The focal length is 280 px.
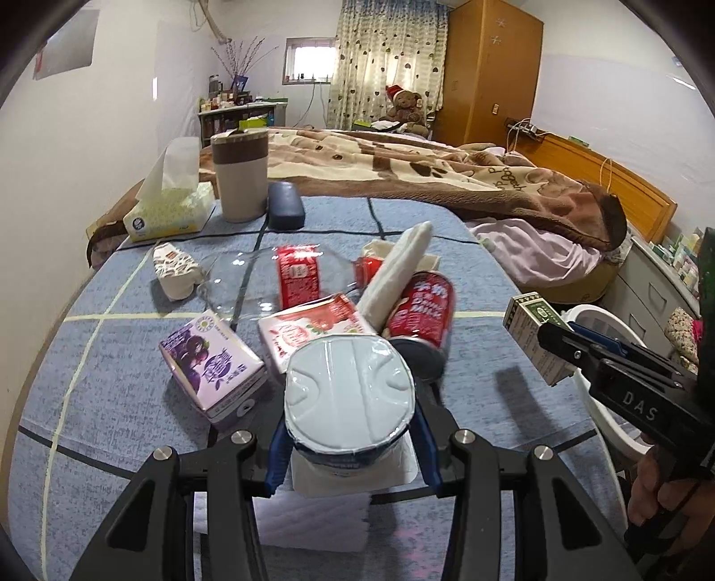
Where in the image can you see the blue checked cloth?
[111, 402]

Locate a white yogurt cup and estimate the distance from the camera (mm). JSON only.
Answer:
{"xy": [349, 393], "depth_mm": 88}

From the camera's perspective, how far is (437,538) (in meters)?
0.116

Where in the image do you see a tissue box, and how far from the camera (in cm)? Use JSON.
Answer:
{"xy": [170, 209], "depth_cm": 30.2}

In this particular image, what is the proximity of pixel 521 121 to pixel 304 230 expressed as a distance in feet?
6.666

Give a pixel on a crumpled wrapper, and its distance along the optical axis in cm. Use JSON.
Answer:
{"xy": [177, 270], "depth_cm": 22.6}

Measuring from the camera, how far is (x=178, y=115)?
131.7 centimetres

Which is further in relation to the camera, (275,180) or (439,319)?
(275,180)

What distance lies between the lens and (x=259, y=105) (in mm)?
1684

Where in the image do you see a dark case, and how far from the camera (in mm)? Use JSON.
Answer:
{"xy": [286, 206], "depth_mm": 360}

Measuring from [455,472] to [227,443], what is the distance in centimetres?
6.8

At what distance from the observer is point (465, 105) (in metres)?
1.511

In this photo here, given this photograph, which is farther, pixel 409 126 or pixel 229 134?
pixel 409 126

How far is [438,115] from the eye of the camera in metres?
2.007

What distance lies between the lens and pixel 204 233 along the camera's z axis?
13.09 inches

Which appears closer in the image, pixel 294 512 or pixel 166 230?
pixel 294 512

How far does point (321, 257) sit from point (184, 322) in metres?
0.140

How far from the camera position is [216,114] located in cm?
167.2

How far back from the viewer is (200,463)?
6.3 centimetres

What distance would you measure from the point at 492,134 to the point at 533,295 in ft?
6.889

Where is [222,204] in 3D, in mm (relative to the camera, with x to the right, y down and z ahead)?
(-194, -161, 348)

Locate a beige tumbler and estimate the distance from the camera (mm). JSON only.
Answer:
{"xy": [241, 178], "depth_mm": 322}

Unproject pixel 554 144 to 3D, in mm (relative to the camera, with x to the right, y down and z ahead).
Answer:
(1302, -1106, 1174)
